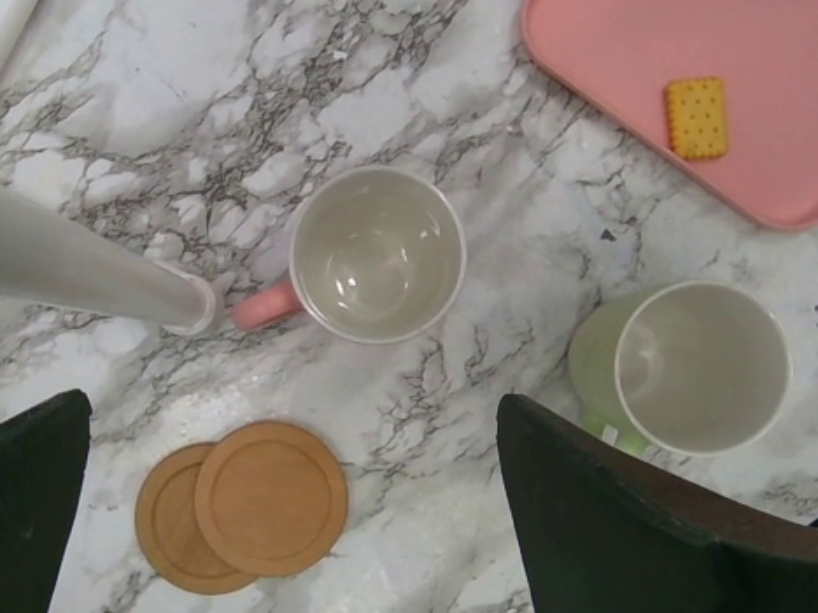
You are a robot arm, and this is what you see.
The arm's lateral step to align the jaws with the pale green mug at (680, 368) is 20.9 cm to the right.
In the photo, the square cracker is found to the right of the gripper.
The camera's distance to the pink mug at (377, 244) comes out to 40.5 cm.
Projected onto the approach axis, the distance from the fingertips to the pale green mug at (680, 368) comes to 14.6 cm.
The lateral shift required before the jaws line up with the pink mug at (377, 244) is 3.9 cm to the right.
The square cracker lies at roughly 40.4 cm from the camera.
